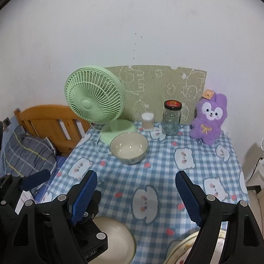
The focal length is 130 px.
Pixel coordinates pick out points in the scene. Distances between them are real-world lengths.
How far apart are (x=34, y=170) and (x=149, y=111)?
0.880m

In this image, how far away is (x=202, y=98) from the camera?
0.457 meters

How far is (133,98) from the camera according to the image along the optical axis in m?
0.570

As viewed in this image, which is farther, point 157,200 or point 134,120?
point 134,120

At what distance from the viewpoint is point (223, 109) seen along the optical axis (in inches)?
15.69

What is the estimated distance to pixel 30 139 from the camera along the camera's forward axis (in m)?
0.827

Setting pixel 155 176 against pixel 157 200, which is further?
pixel 155 176

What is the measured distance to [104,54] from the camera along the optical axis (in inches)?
18.16

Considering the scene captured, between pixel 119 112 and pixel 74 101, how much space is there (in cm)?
15.4

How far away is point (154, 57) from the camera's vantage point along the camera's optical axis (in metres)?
0.433

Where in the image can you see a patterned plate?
(186, 251)

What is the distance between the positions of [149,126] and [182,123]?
0.570ft

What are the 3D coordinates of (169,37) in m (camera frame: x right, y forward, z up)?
(0.138, 0.364, 0.365)

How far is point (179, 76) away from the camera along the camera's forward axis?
0.456m

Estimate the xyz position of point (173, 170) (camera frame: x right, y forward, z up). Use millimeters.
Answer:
(139, 390, -127)

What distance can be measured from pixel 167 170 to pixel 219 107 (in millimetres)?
328

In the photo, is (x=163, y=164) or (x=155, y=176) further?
(x=163, y=164)

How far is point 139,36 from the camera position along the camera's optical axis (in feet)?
1.274
